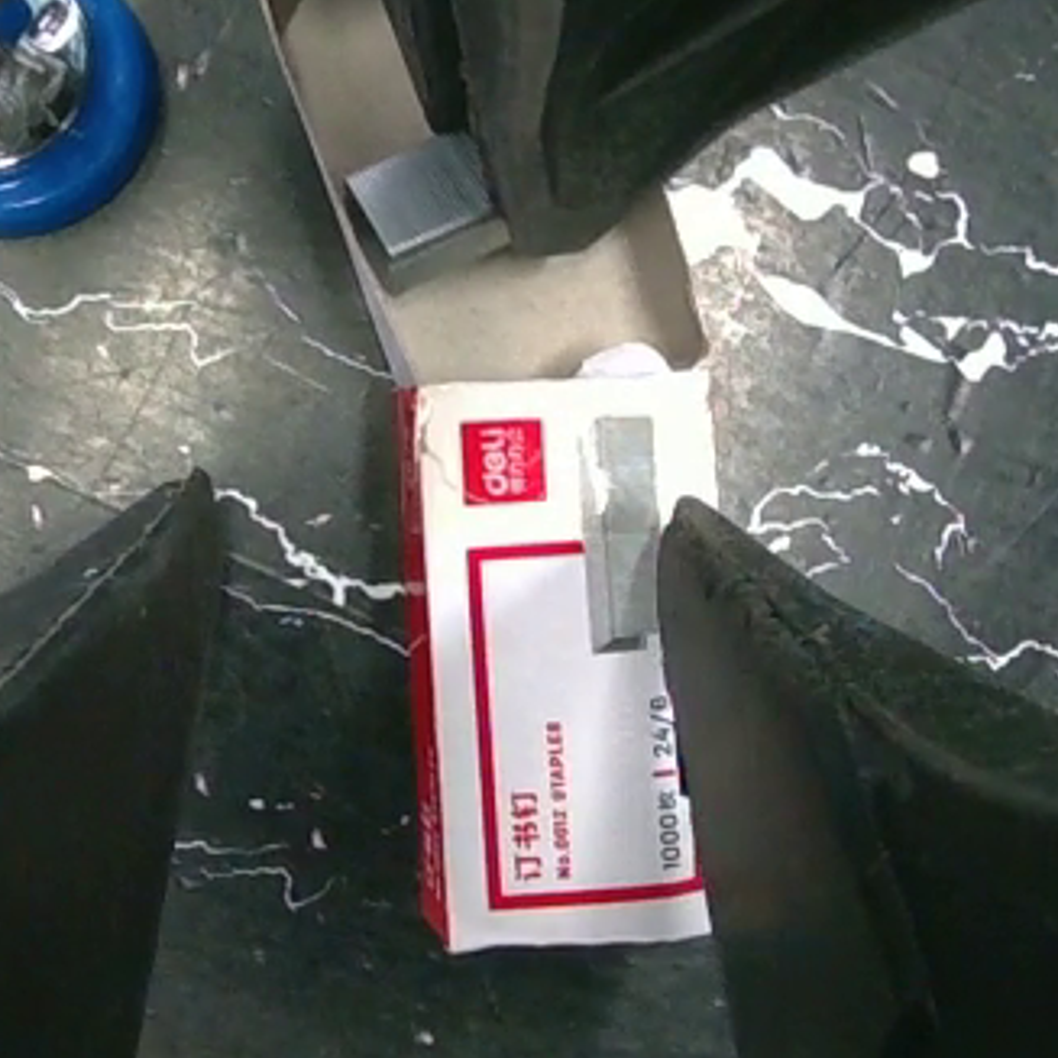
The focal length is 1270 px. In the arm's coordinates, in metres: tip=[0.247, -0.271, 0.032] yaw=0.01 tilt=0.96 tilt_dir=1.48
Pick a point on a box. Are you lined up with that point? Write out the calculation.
Box: at (545, 473)
Going straight down, the gripper lands at: (427, 527)
Gap right in the picture ≈ 0.014 m
Gap up in the picture ≈ 0.006 m
Picture right, in the arm's axes = (cos(yaw), sin(yaw)) = (cos(0.01), sin(0.01)) = (1.000, 0.010)
Picture up, in the arm's axes = (-sin(yaw), cos(yaw)) = (-0.010, 1.000)
Move = gap right · picture right + gap up · picture up = 0.014 · (1.000, 0.010) + 0.006 · (-0.010, 1.000) = (0.014, 0.006) m
Target = tip + move = (0.247, -0.271) + (0.014, 0.006) = (0.261, -0.265) m
Distance to move = √(0.014² + 0.006²) = 0.015 m
Lined up (within 0.02 m)? 0.015 < 0.02, so yes
